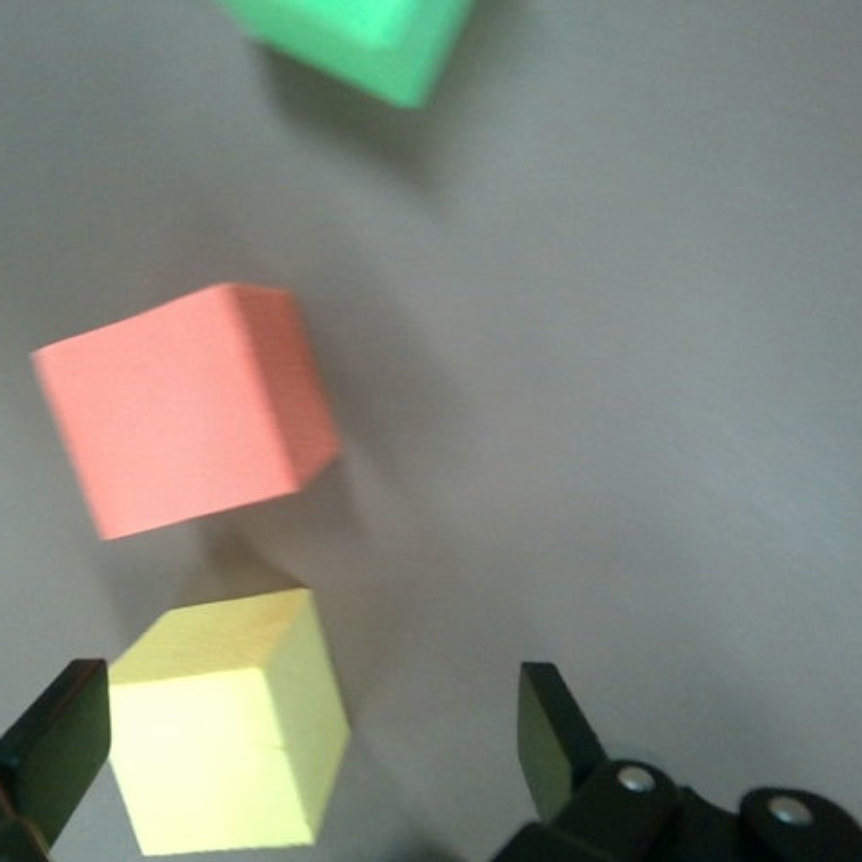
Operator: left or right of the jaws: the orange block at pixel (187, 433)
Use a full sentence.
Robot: To center on the orange block at pixel (187, 433), the arm must translate left.
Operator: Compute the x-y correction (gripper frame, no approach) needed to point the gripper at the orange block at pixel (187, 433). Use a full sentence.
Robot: Aligning the claw with the orange block at pixel (187, 433) in gripper coordinates takes 3.7 centimeters left and 6.1 centimeters up.
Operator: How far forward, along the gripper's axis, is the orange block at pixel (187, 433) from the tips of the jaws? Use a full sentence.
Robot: Along where the gripper points, the separation between its tips and the orange block at pixel (187, 433) is 3.6 centimeters.
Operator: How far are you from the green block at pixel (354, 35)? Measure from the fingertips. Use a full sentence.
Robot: The gap from the gripper tips to the green block at pixel (354, 35) is around 16.1 centimeters.
